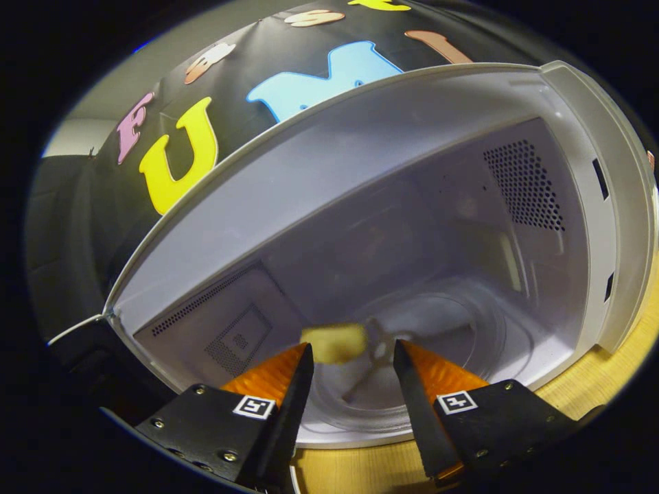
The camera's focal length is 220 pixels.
Where along the depth axis is the spot at (226,153), counting from the camera?
Options: 22.6 centimetres | 39.8 centimetres
Answer: 39.8 centimetres
Guess how far the spot at (412,354) is from the lens.
Options: 17.8 centimetres | 10.9 centimetres | 4.1 centimetres | 6.7 centimetres
Answer: 10.9 centimetres
Range to the spot at (411,378)?
Options: 6.1 centimetres | 8.7 centimetres
Answer: 8.7 centimetres
The spot at (327,357) is how far from the camera?
Options: 38.3 centimetres | 16.8 centimetres | 25.3 centimetres | 57.9 centimetres
Answer: 16.8 centimetres
Find out if the spot at (426,389) is farther than 4 centimetres from the camera
Options: No | Yes
Answer: Yes
Check which of the spot at (277,108) and the spot at (519,332) is farther from the camera.
Options: the spot at (277,108) | the spot at (519,332)
Answer: the spot at (277,108)
